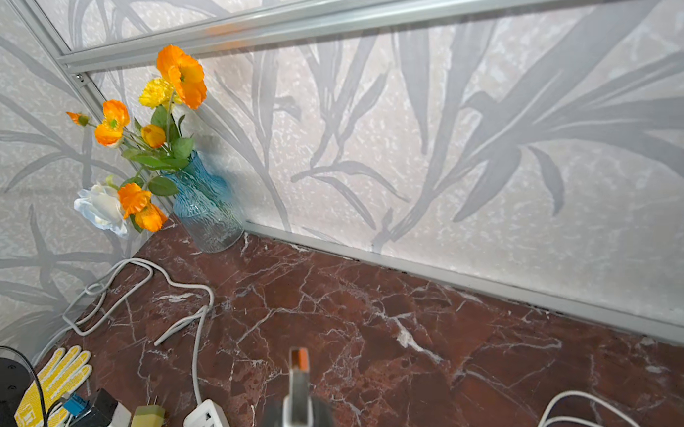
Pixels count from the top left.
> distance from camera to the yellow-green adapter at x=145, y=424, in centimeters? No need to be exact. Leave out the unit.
45
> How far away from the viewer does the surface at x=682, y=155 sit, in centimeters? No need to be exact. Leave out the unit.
35
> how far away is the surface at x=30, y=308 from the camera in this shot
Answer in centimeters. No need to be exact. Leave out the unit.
62
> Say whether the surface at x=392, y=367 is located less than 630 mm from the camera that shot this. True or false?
True
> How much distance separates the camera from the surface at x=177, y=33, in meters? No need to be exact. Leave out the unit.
0.43
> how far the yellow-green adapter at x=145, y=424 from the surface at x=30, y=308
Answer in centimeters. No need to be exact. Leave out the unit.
42
